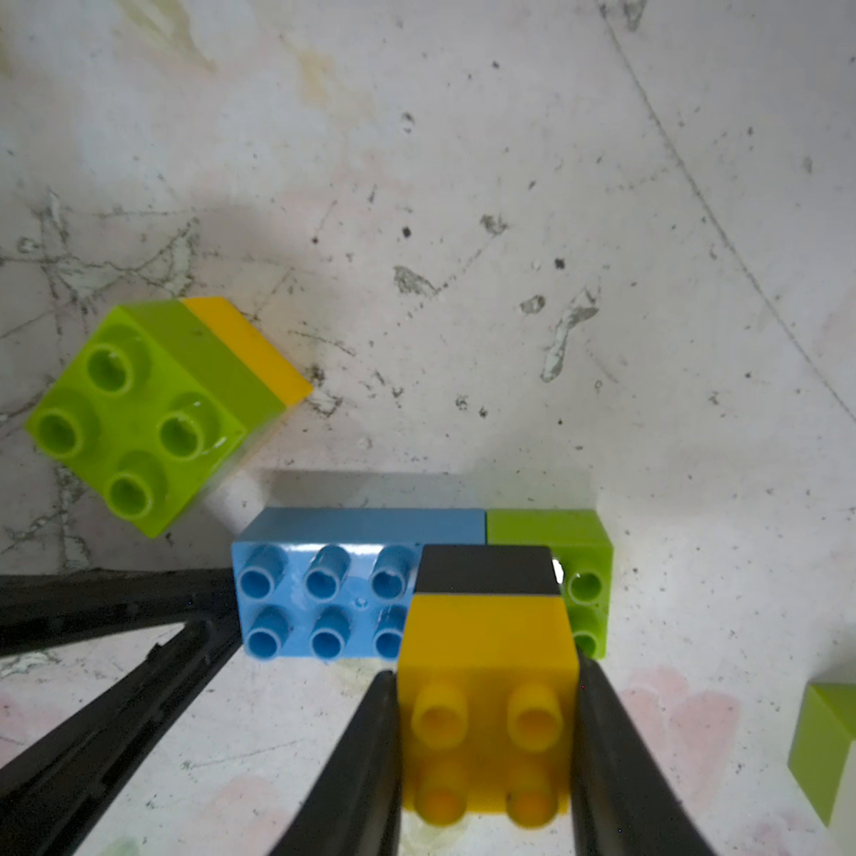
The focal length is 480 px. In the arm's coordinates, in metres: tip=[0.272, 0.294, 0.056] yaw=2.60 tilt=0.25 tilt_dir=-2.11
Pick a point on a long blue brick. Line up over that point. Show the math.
Long blue brick: pixel (334, 586)
Going straight down, the gripper lands at: (481, 696)
Error right in the image ≈ -0.037 m
Error up in the image ≈ 0.006 m
Image right, in the arm's axes = (cos(yaw), sin(yaw)) = (cos(2.60), sin(2.60)) = (-0.857, 0.516)
Image up, in the arm's axes = (-sin(yaw), cos(yaw)) = (-0.516, -0.857)
Move = error right × image right + error up × image up = -0.037 × (-0.857, 0.516) + 0.006 × (-0.516, -0.857) = (0.029, -0.024) m
Goal = tip + move = (0.272, 0.294) + (0.029, -0.024) = (0.301, 0.270) m
Length of the move = √(0.029² + (-0.024)²) = 0.038 m
Lined up already (within 0.02 m)? 0.038 ≥ 0.02, so no
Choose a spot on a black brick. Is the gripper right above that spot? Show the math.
Black brick: pixel (485, 570)
Going straight down, the gripper lands at: (481, 696)
Error right in the image ≈ 0.000 m
Error up in the image ≈ 0.017 m
Image right, in the arm's axes = (cos(yaw), sin(yaw)) = (cos(2.60), sin(2.60)) = (-0.857, 0.516)
Image up, in the arm's axes = (-sin(yaw), cos(yaw)) = (-0.516, -0.857)
Move = error right × image right + error up × image up = 0.000 × (-0.857, 0.516) + 0.017 × (-0.516, -0.857) = (-0.009, -0.015) m
Goal = tip + move = (0.272, 0.294) + (-0.009, -0.015) = (0.263, 0.279) m
Length of the move = √((-0.009)² + (-0.015)²) = 0.017 m
Lined up (within 0.02 m)? 0.017 < 0.02, so yes
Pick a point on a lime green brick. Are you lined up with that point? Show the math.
Lime green brick: pixel (585, 564)
Going straight down, the gripper lands at: (481, 696)
Error right in the image ≈ 0.026 m
Error up in the image ≈ 0.012 m
Image right, in the arm's axes = (cos(yaw), sin(yaw)) = (cos(2.60), sin(2.60)) = (-0.857, 0.516)
Image up, in the arm's axes = (-sin(yaw), cos(yaw)) = (-0.516, -0.857)
Move = error right × image right + error up × image up = 0.026 × (-0.857, 0.516) + 0.012 × (-0.516, -0.857) = (-0.028, 0.003) m
Goal = tip + move = (0.272, 0.294) + (-0.028, 0.003) = (0.244, 0.297) m
Length of the move = √((-0.028)² + 0.003²) = 0.028 m
Lined up (within 0.02 m)? 0.028 ≥ 0.02, so no
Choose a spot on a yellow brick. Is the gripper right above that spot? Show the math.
Yellow brick: pixel (490, 645)
Going straight down, the gripper lands at: (481, 696)
Error right in the image ≈ 0.001 m
Error up in the image ≈ 0.014 m
Image right, in the arm's axes = (cos(yaw), sin(yaw)) = (cos(2.60), sin(2.60)) = (-0.857, 0.516)
Image up, in the arm's axes = (-sin(yaw), cos(yaw)) = (-0.516, -0.857)
Move = error right × image right + error up × image up = 0.001 × (-0.857, 0.516) + 0.014 × (-0.516, -0.857) = (-0.008, -0.011) m
Goal = tip + move = (0.272, 0.294) + (-0.008, -0.011) = (0.264, 0.283) m
Length of the move = √((-0.008)² + (-0.011)²) = 0.014 m
Lined up (within 0.02 m)? 0.014 < 0.02, so yes
